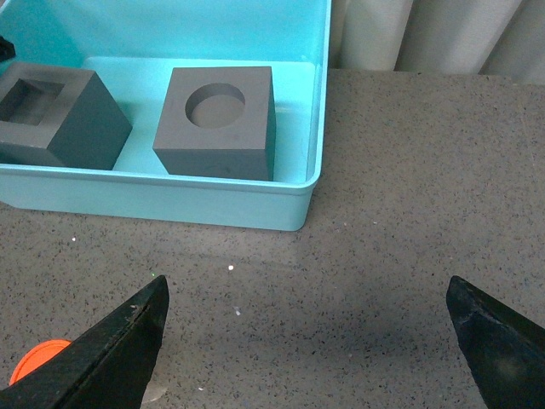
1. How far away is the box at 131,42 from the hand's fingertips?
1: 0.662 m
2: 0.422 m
2
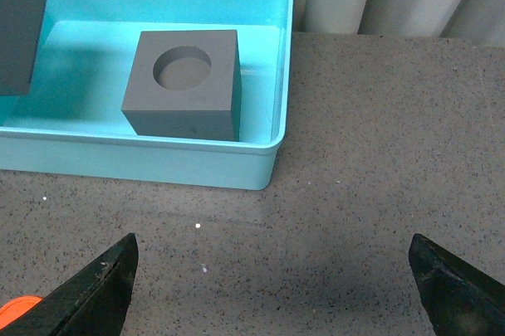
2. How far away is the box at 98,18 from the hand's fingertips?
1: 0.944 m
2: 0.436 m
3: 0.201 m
2
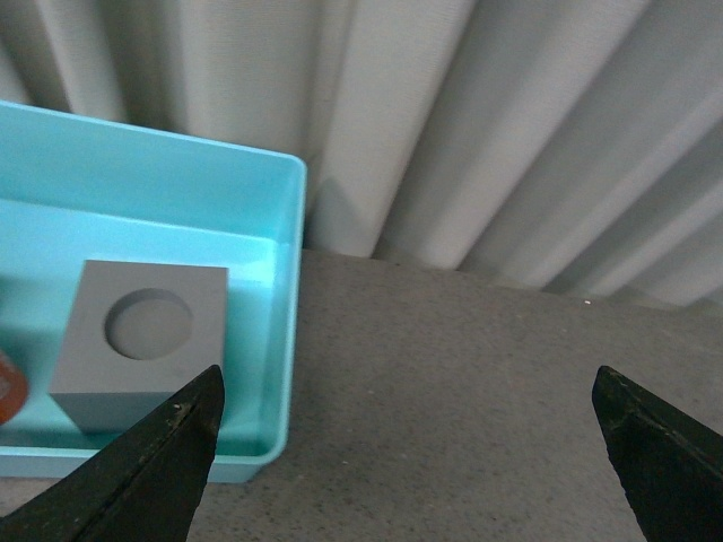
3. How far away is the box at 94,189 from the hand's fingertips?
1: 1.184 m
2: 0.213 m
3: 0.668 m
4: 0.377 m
4
